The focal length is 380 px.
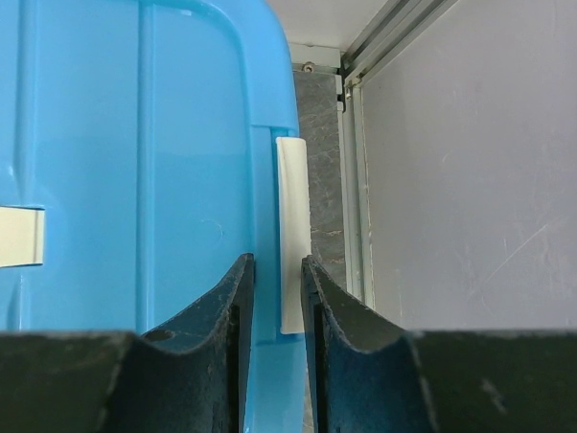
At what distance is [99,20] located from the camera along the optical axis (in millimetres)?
144

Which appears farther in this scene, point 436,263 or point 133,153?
point 436,263

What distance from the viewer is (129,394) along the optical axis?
36mm

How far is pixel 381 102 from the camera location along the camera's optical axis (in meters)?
0.391

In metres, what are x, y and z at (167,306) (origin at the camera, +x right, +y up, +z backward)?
(-0.046, -0.034, -0.141)

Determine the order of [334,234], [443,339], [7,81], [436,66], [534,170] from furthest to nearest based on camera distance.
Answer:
[334,234]
[436,66]
[534,170]
[7,81]
[443,339]

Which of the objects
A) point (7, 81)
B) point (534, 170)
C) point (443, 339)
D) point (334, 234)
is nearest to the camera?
point (443, 339)

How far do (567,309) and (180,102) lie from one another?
23.4 centimetres

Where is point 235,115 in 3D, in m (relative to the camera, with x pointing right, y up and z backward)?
(-0.022, 0.042, -0.156)

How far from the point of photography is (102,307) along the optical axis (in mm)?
135

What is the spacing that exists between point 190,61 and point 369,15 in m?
0.255

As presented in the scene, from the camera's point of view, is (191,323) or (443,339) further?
(191,323)

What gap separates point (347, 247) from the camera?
1.222 feet

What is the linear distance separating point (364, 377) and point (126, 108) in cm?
13.5

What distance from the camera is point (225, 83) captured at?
0.514 ft

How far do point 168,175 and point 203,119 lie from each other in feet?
0.090

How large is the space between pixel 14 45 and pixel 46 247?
0.075 metres

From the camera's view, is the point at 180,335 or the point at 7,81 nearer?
the point at 180,335

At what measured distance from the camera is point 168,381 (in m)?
0.046

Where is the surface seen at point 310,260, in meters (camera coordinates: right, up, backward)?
(0.008, -0.016, -0.137)

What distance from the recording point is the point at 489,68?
26.0 centimetres

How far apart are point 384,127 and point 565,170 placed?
0.196 m

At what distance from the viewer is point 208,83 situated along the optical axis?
6.09 inches
